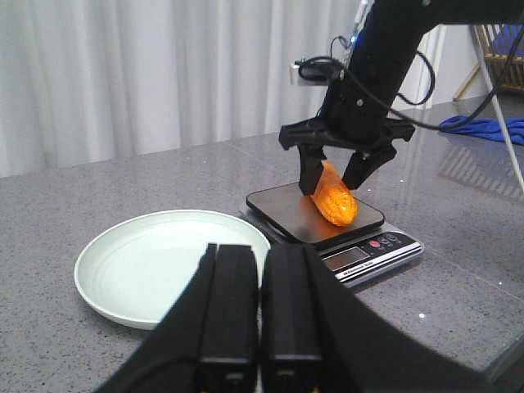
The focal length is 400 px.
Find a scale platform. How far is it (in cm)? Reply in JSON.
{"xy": [363, 250], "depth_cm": 45.3}
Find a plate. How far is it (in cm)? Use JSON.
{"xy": [137, 266], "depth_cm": 43.9}
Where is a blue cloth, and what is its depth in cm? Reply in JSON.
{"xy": [486, 128], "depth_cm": 96.1}
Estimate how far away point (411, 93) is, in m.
1.203
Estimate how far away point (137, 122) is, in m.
0.782
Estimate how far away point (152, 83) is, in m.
0.755
